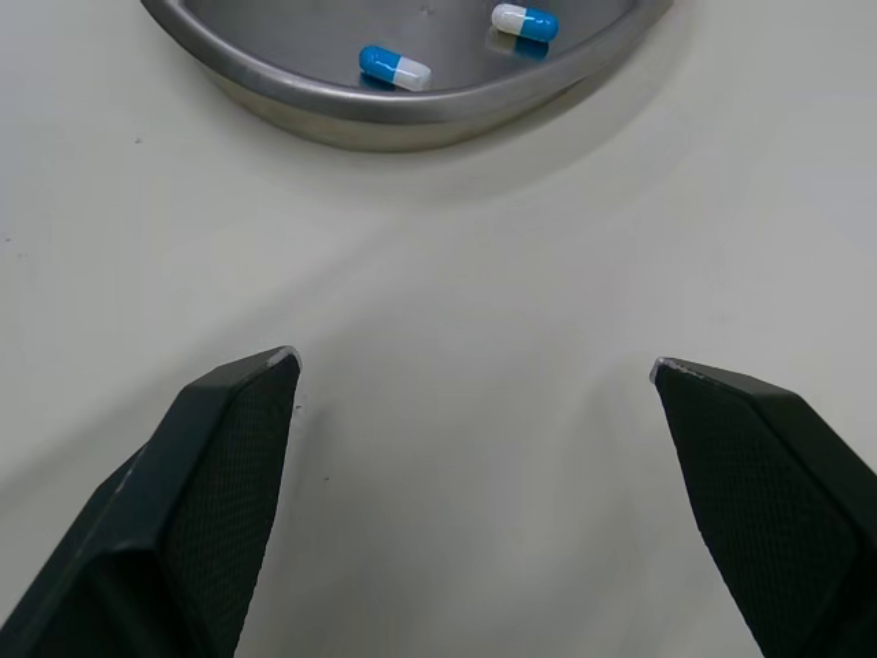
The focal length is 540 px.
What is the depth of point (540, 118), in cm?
14.1
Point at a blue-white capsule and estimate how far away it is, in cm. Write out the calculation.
Location: (378, 62)
Edge pixels: (359, 55), (430, 82)
Size in the image = sqrt((430 - 359)**2 + (82 - 55)**2) = 76 px
Actual size ~ 1.9 cm
Depth = focal length * actual size / size in the image = 540 * 1.9 / 76 = 13.5 cm
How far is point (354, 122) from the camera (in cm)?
11.9
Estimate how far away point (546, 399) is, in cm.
11.3
